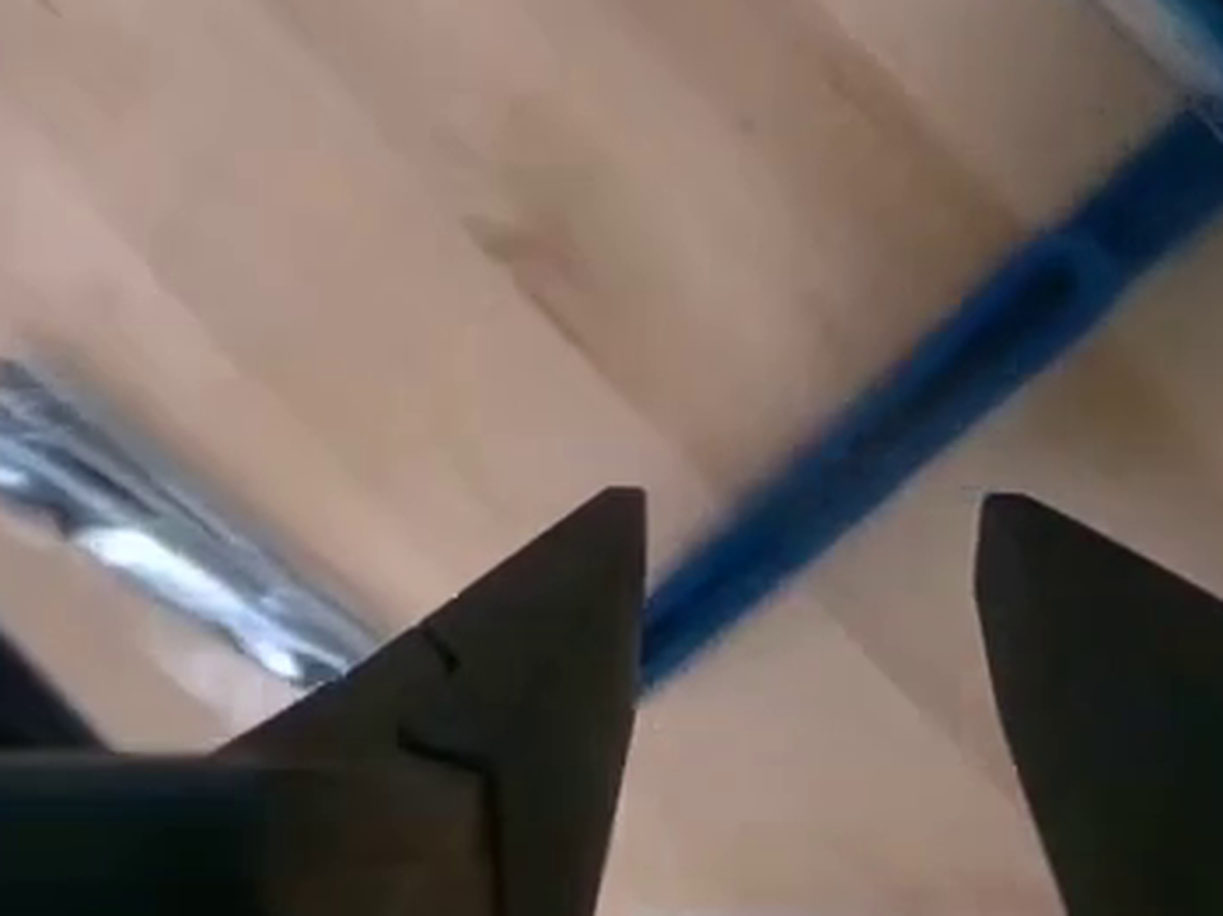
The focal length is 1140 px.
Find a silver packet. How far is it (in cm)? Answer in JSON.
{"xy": [148, 526], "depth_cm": 17.2}
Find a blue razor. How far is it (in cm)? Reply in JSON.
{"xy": [1158, 197], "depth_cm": 10.1}
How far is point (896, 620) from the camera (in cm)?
13.1
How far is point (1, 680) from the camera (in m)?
0.22
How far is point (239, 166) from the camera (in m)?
0.15
